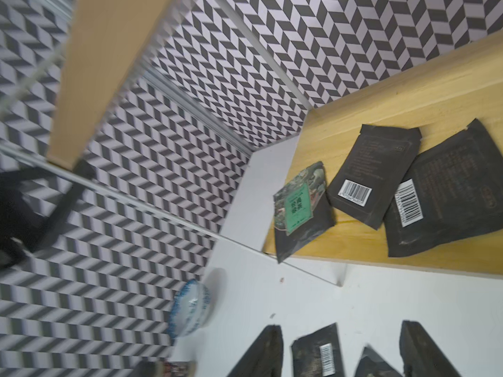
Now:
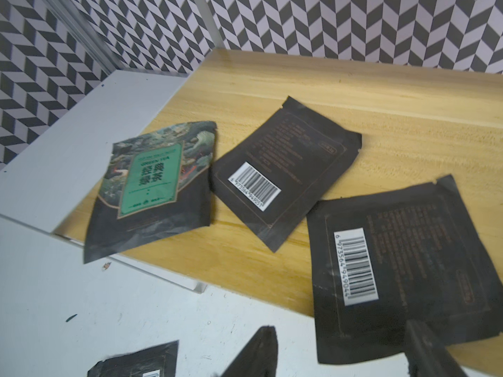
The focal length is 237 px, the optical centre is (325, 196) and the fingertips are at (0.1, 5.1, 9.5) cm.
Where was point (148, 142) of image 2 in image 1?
[289, 187]
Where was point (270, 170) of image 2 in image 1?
[362, 179]
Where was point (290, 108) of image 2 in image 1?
[365, 132]
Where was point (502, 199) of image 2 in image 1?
out of view
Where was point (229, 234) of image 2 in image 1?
[347, 228]
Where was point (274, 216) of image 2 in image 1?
[371, 207]
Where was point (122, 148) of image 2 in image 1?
[278, 196]
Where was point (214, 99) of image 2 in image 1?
[316, 146]
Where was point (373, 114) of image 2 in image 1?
[429, 107]
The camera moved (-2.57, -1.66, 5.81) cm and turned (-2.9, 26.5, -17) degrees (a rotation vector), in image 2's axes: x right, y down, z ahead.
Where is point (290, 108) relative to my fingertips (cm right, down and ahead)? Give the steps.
In image 1: (365, 132)
Lens distortion: small
Corrected for the turn = (365, 132) rotated by (2.9, -26.5, 17) degrees = (274, 116)
Disparity in x = 274 - 290 = -16 px
Pixels from centre = 274 - 325 = -51 px
Depth = (focal length * move right - pixels from centre * move ahead) / disparity = (237 * (-2.57) - (-51) * 5.81) / (-16) = (-609.09 - (-296.31)) / (-16) = -312.78 / (-16) = 19.5 cm
Right of the camera ~ -2.9 cm
Down from the camera ~ -6.9 cm
From the fingertips = (right, down, depth) - fingertips = (-2.9, -6.9, 19.5) - (0.1, 5.1, 9.5) = (-3.0, -12.0, 10.0) cm
Would closing now pinch that exact spot? no
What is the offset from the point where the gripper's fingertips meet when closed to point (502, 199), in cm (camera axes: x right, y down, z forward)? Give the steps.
In image 1: out of view, so can't triangulate
Depth by eye ~ 13.9 cm
Right of the camera = (x - centre x) * depth / focal length = (502 - 325) * 13.9 / 237 = 10.4 cm
Down from the camera = (y - centre y) * depth / focal length = (199 - 196) * 13.9 / 237 = 0.2 cm
From the fingertips = (right, down, depth) - fingertips = (10.4, 0.2, 13.9) - (0.1, 5.1, 9.5) = (10.3, -4.9, 4.4) cm
Would closing now pinch that exact spot? no
